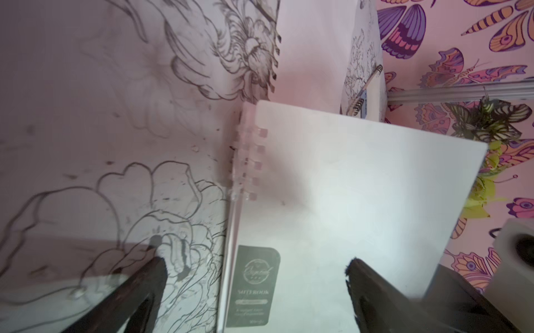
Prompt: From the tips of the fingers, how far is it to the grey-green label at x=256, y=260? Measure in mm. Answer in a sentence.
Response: The gap between the jaw tips and the grey-green label at x=256, y=260 is about 34 mm.

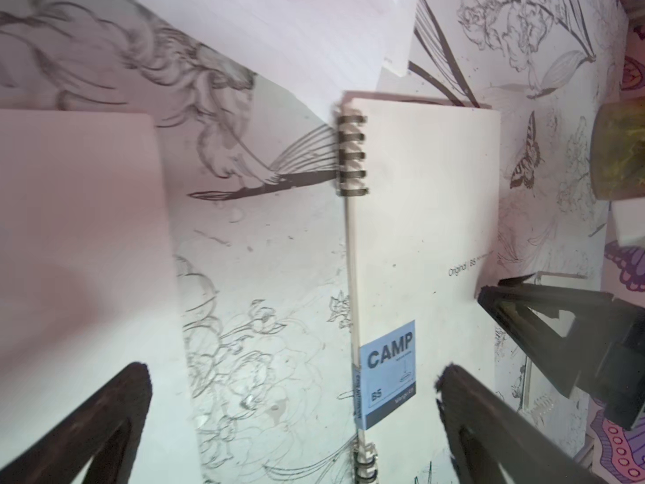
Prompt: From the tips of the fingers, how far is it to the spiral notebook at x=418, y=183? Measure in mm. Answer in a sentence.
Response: The gap between the jaw tips and the spiral notebook at x=418, y=183 is about 162 mm.

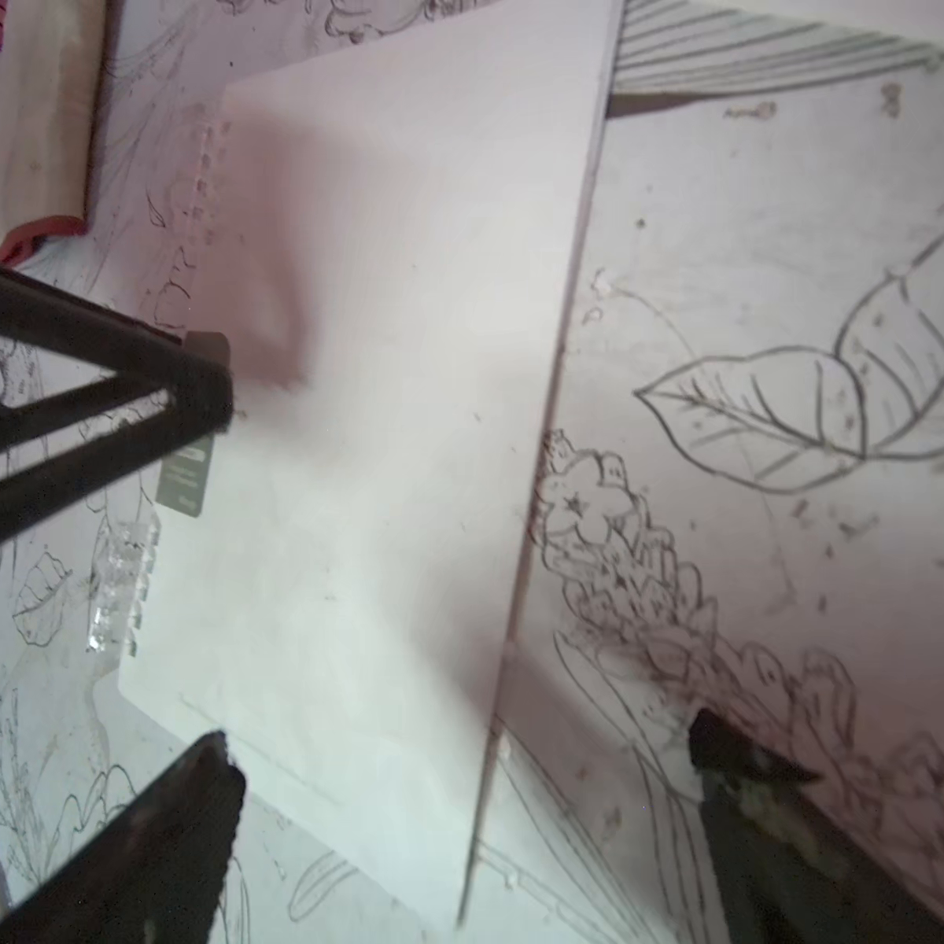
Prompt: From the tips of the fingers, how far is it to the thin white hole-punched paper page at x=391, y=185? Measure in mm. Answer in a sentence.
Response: The gap between the jaw tips and the thin white hole-punched paper page at x=391, y=185 is about 146 mm.

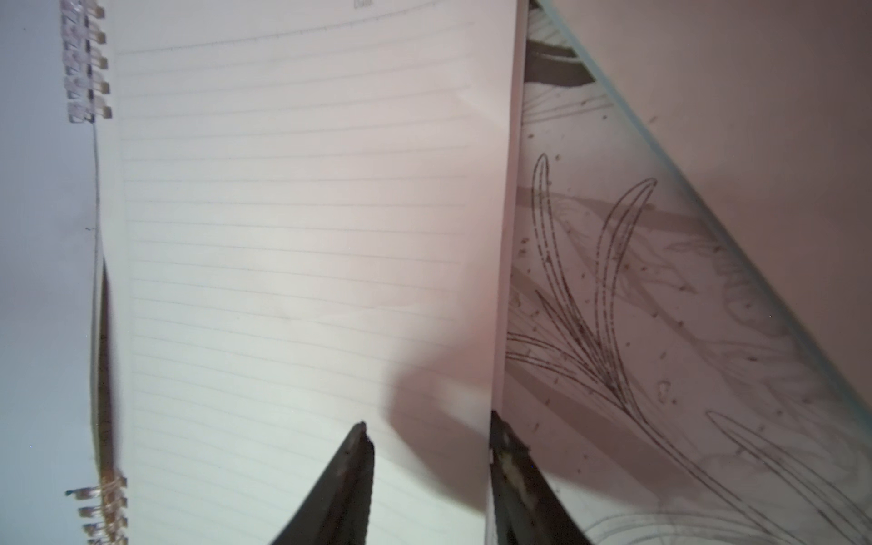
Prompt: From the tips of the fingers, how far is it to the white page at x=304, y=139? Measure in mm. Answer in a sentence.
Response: The gap between the jaw tips and the white page at x=304, y=139 is about 102 mm.

